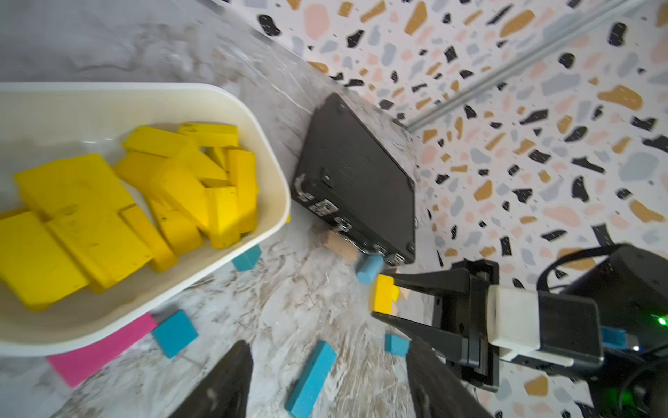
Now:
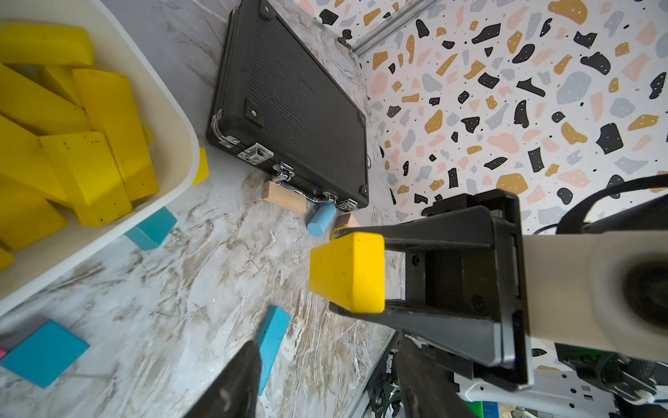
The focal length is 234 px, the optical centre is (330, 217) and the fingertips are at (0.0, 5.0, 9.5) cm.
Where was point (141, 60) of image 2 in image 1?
[265, 144]
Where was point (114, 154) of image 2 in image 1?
[238, 201]
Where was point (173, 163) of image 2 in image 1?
[269, 209]
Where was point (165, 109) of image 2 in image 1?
[272, 172]
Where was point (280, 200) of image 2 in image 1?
[336, 247]
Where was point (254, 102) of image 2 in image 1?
[328, 170]
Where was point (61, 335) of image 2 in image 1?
[185, 322]
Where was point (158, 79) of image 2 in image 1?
[273, 155]
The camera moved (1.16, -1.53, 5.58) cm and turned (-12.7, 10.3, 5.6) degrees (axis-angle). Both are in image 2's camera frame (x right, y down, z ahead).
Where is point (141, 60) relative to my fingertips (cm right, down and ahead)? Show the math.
Same point in image 1: (265, 144)
Lens distortion: small
Without the rotation = (265, 144) rotated by (12.7, -10.3, -5.6) degrees = (196, 84)
Shift in x = 196 - 141 = 55 px
Pixels from centre = 196 - 330 = -134 px
Depth = (focal length * move right - pixels from centre * move ahead) / shift = (234 * 1.16 - (-134) * 5.58) / 55 = (271.44 - (-747.72)) / 55 = 1019.16 / 55 = 18.5 cm
Right of the camera ~ -14.9 cm
Down from the camera ~ -11.6 cm
Offset = (right, down, depth) - fingertips = (-14.9, -11.6, 18.5) - (0.0, 5.0, 9.5) = (-14.9, -16.6, 9.0) cm
Is that point where the fingertips would close? no
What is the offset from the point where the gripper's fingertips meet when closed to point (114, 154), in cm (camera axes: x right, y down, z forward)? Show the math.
Same point in image 1: (238, 201)
Lens distortion: small
Without the rotation = (238, 201) rotated by (12.7, -10.3, -5.6) degrees = (176, 156)
Shift in x = 176 - 114 = 62 px
Pixels from centre = 176 - 330 = -154 px
Depth = (focal length * move right - pixels from centre * move ahead) / shift = (234 * 1.16 - (-154) * 5.58) / 62 = (271.44 - (-859.32)) / 62 = 1130.76 / 62 = 18.2 cm
Right of the camera ~ -16.8 cm
Down from the camera ~ -4.6 cm
Offset = (right, down, depth) - fingertips = (-16.8, -4.6, 18.2) - (0.0, 5.0, 9.5) = (-16.8, -9.6, 8.7) cm
Is that point where the fingertips would close? no
